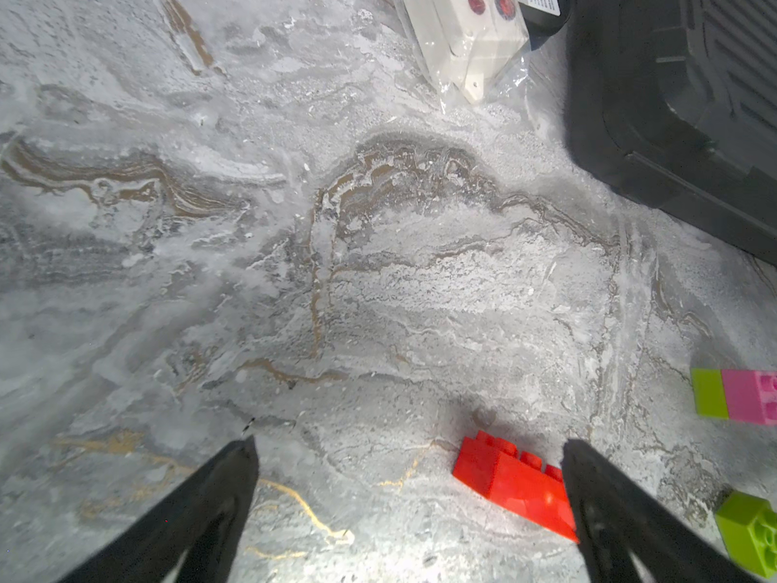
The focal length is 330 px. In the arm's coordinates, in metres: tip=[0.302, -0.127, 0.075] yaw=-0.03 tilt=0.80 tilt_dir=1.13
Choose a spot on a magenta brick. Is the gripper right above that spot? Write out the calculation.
Magenta brick: pixel (757, 391)
Going straight down, the gripper lands at: (356, 424)
Gap right in the image ≈ 0.250 m
Gap up in the image ≈ 0.009 m
Image right, in the arm's axes = (cos(yaw), sin(yaw)) = (cos(-0.03), sin(-0.03)) = (1.000, -0.030)
Image up, in the arm's axes = (-sin(yaw), cos(yaw)) = (0.030, 1.000)
Move = gap right × image right + gap up × image up = 0.250 × (1.000, -0.030) + 0.009 × (0.030, 1.000) = (0.250, 0.001) m
Target = tip + move = (0.302, -0.127) + (0.250, 0.001) = (0.552, -0.126) m
Length of the move = √(0.250² + 0.001²) = 0.250 m
Lined up (within 0.02 m)? 0.250 ≥ 0.02, so no
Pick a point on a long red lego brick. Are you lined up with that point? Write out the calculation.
Long red lego brick: pixel (505, 476)
Going straight down, the gripper lands at: (356, 424)
Gap right in the image ≈ 0.060 m
Gap up in the image ≈ -0.019 m
Image right, in the arm's axes = (cos(yaw), sin(yaw)) = (cos(-0.03), sin(-0.03)) = (1.000, -0.030)
Image up, in the arm's axes = (-sin(yaw), cos(yaw)) = (0.030, 1.000)
Move = gap right × image right + gap up × image up = 0.060 × (1.000, -0.030) + (-0.019) × (0.030, 1.000) = (0.059, -0.021) m
Target = tip + move = (0.302, -0.127) + (0.059, -0.021) = (0.361, -0.148) m
Length of the move = √(0.059² + (-0.021)²) = 0.063 m
Lined up (within 0.02 m)? 0.063 ≥ 0.02, so no
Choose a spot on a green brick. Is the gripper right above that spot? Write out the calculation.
Green brick: pixel (751, 527)
Going straight down, the gripper lands at: (356, 424)
Gap right in the image ≈ 0.254 m
Gap up in the image ≈ -0.069 m
Image right, in the arm's axes = (cos(yaw), sin(yaw)) = (cos(-0.03), sin(-0.03)) = (1.000, -0.030)
Image up, in the arm's axes = (-sin(yaw), cos(yaw)) = (0.030, 1.000)
Move = gap right × image right + gap up × image up = 0.254 × (1.000, -0.030) + (-0.069) × (0.030, 1.000) = (0.252, -0.077) m
Target = tip + move = (0.302, -0.127) + (0.252, -0.077) = (0.554, -0.204) m
Length of the move = √(0.252² + (-0.077)²) = 0.264 m
Lined up (within 0.02 m)? 0.264 ≥ 0.02, so no
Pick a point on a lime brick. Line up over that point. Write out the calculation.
Lime brick: pixel (705, 377)
Going straight down, the gripper lands at: (356, 424)
Gap right in the image ≈ 0.254 m
Gap up in the image ≈ 0.017 m
Image right, in the arm's axes = (cos(yaw), sin(yaw)) = (cos(-0.03), sin(-0.03)) = (1.000, -0.030)
Image up, in the arm's axes = (-sin(yaw), cos(yaw)) = (0.030, 1.000)
Move = gap right × image right + gap up × image up = 0.254 × (1.000, -0.030) + 0.017 × (0.030, 1.000) = (0.255, 0.009) m
Target = tip + move = (0.302, -0.127) + (0.255, 0.009) = (0.557, -0.118) m
Length of the move = √(0.255² + 0.009²) = 0.255 m
Lined up before the move (within 0.02 m)? 0.255 ≥ 0.02, so no
